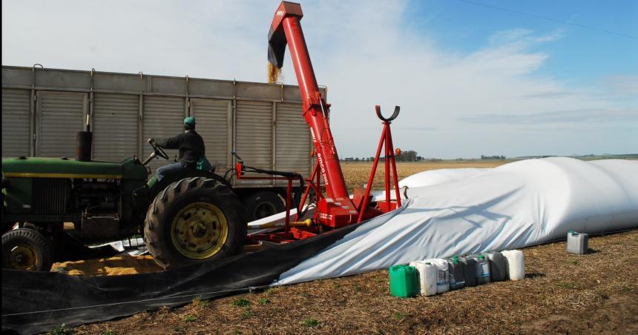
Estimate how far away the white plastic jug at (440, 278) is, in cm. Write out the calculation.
Opposite edges: (436, 258), (445, 292)
True size ~ 38.1 cm
Size in the image = sqrt((445 - 436)**2 + (292 - 258)**2) = 35 px
Focal length ~ 480 px
Distance = focal length * true size / size in the image = 480 * 38.1 / 35 = 522.5 cm
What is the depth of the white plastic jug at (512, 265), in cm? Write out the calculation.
Opposite edges: (511, 249), (519, 280)
True size ~ 37.8 cm
Size in the image = sqrt((519 - 511)**2 + (280 - 249)**2) = 32 px
Distance = focal length * true size / size in the image = 480 * 37.8 / 32 = 567.0 cm
